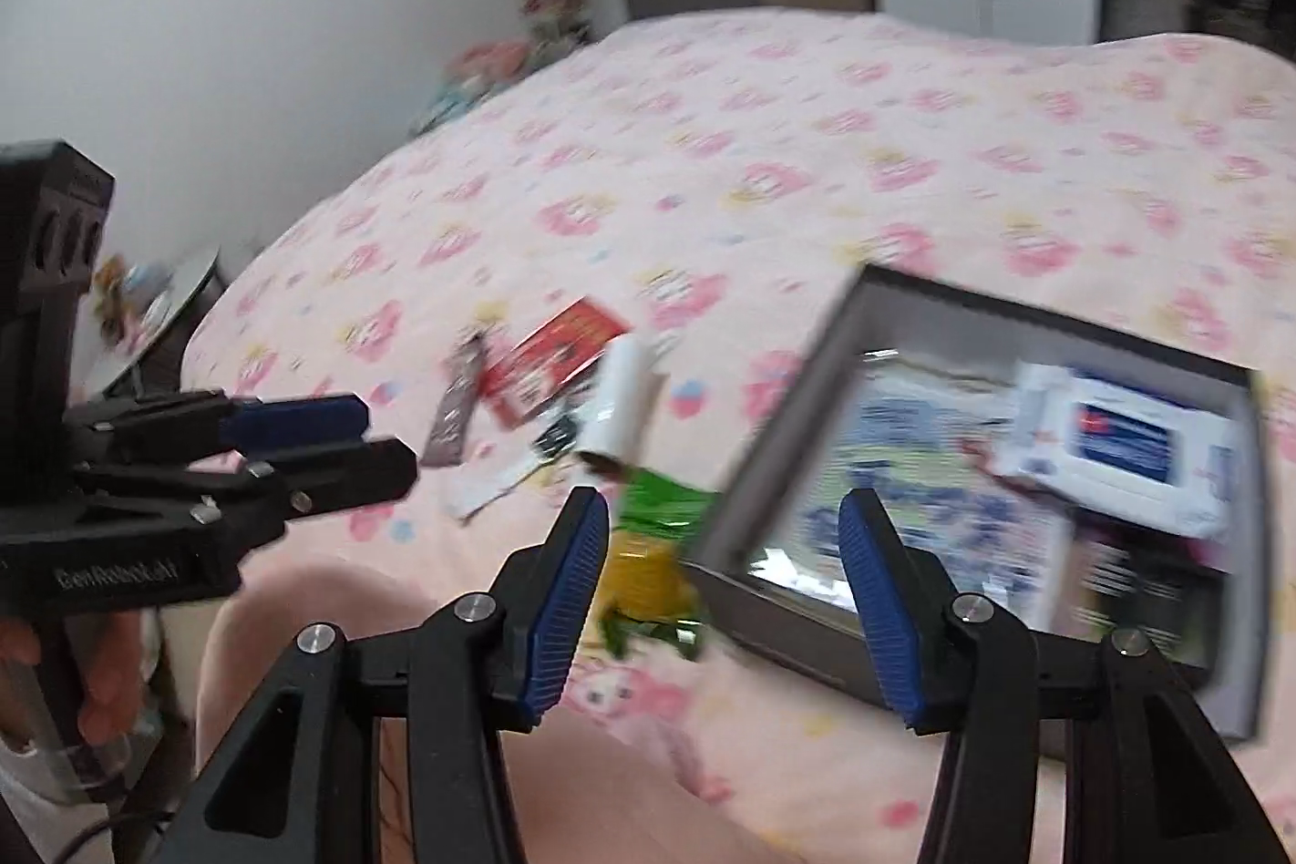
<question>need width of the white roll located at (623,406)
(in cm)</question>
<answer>Something like 4.5 cm.</answer>
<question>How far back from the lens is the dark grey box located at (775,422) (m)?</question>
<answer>I'd say 0.291 m.</answer>
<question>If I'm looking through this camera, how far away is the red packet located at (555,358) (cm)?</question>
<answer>47.1 cm.</answer>
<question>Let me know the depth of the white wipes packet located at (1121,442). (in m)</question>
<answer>I'd estimate 0.269 m.</answer>
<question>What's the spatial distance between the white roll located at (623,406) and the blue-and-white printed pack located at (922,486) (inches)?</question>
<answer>roughly 8.3 in</answer>
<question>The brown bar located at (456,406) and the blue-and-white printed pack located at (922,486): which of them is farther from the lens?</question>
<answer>The brown bar is the farther one.</answer>
